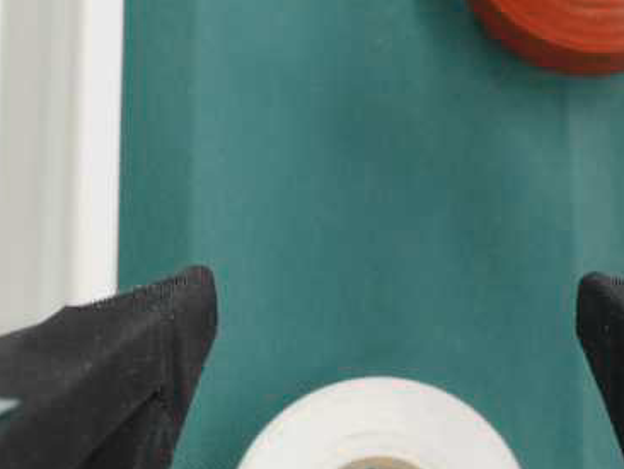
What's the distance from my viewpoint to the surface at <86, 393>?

I'd estimate 11.3 centimeters.

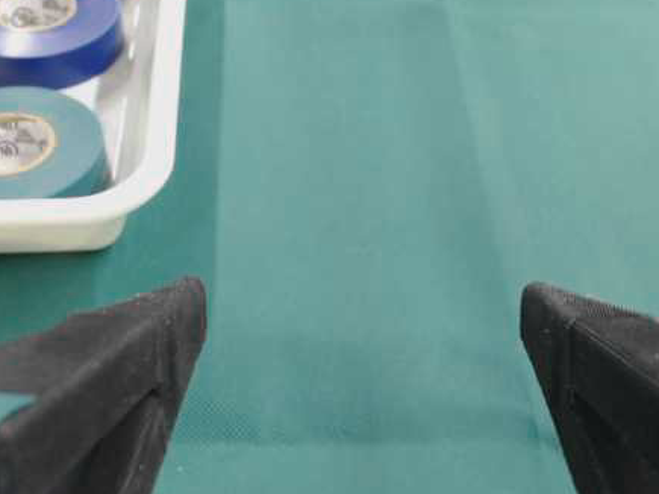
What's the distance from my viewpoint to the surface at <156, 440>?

I'd estimate 14.4 centimeters.

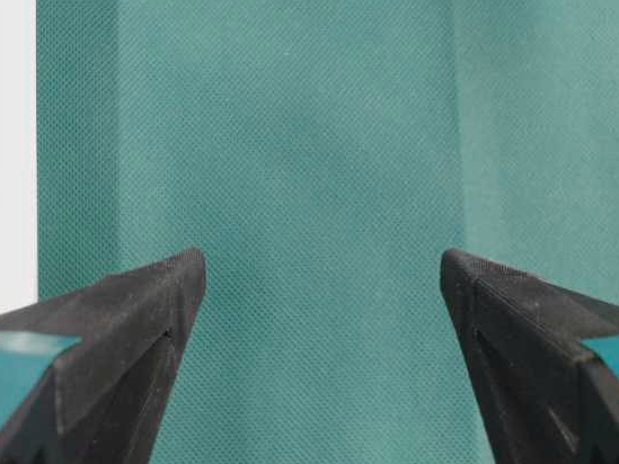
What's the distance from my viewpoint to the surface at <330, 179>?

I'd estimate 23.0 centimeters.

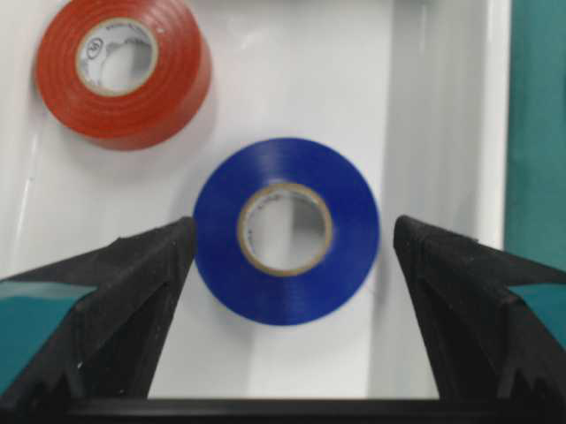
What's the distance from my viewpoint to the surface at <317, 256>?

I'd estimate 21.5 centimeters.

